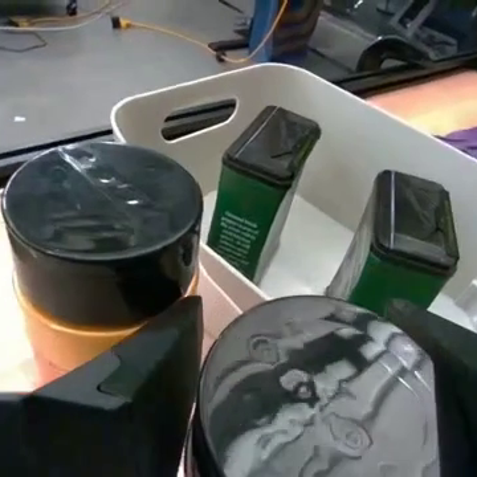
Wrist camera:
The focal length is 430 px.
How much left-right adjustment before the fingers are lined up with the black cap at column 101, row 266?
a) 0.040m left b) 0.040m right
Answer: a)
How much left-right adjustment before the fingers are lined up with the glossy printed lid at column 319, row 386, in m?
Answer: 0.004m right
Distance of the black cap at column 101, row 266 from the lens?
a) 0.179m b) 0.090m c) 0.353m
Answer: b)
